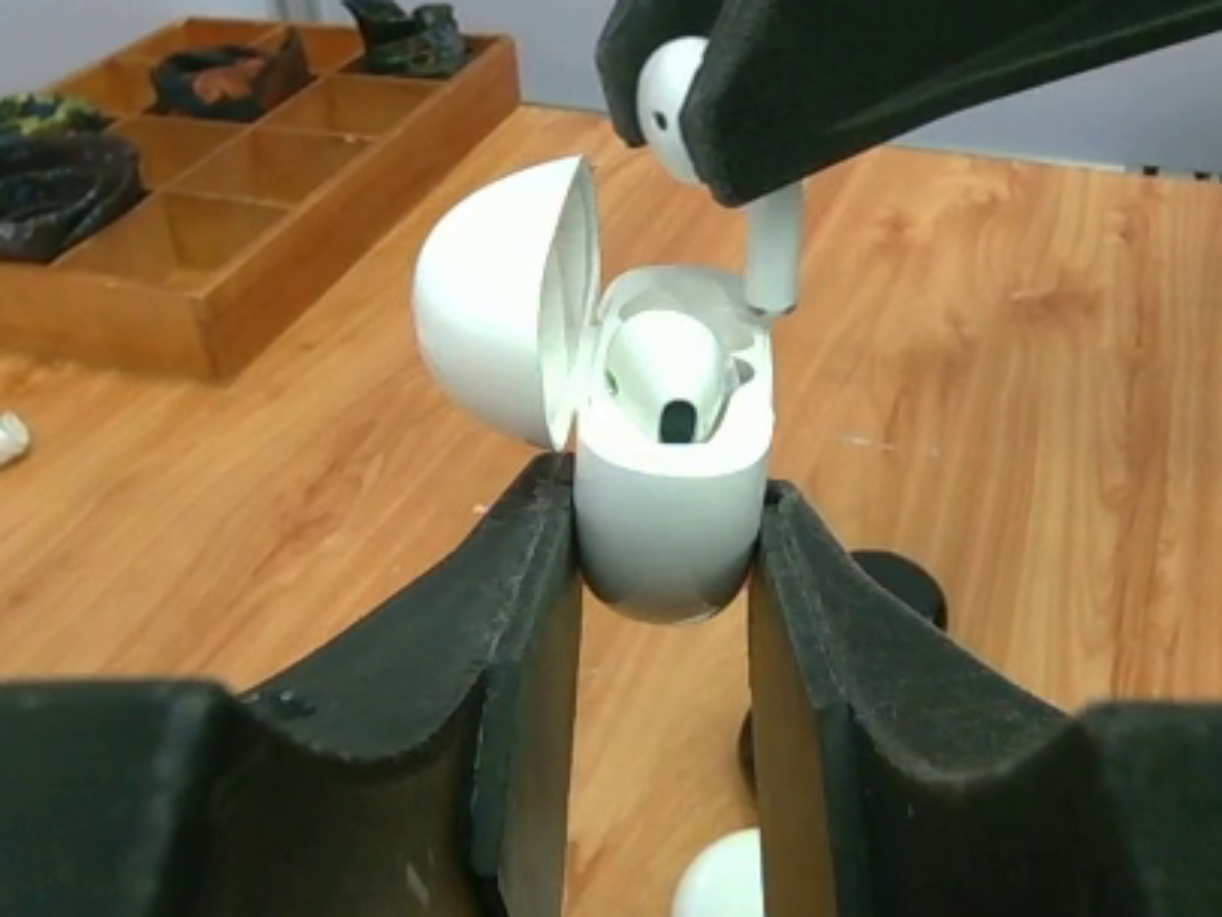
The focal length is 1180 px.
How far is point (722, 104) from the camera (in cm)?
11.4
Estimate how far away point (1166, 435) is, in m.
0.477
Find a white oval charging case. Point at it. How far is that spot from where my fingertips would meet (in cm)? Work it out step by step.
Where the fingertips would meet: pixel (664, 492), depth ≈ 14.9 cm
White oval charging case: pixel (520, 342), depth ≈ 11.6 cm
Forward = object depth − fingertip depth = 11.6 − 14.9 = -3.3 cm
Right of the fingertips ≈ -1.4 cm
Down from the fingertips ≈ -1.9 cm
Total distance = √(forward² + right² + down²) = √((-3.3)² + (-1.4)² + (-1.9)²) = 4.1 cm
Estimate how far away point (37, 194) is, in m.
0.587
